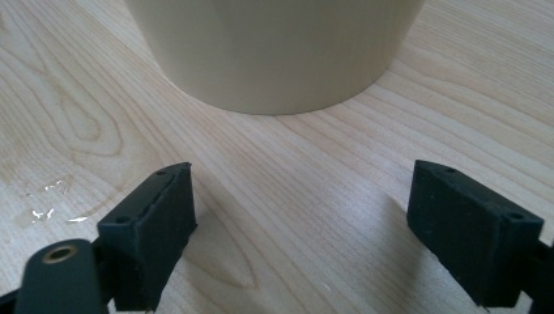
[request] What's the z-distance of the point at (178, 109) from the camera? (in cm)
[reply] 12.7 centimetres.
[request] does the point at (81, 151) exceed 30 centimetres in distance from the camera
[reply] No.
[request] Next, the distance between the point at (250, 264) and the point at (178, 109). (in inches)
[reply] 2.9 inches.
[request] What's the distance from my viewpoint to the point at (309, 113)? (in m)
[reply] 0.126 metres.
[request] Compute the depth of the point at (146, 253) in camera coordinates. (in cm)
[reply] 6.0 centimetres.
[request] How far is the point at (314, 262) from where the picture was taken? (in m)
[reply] 0.095 metres.
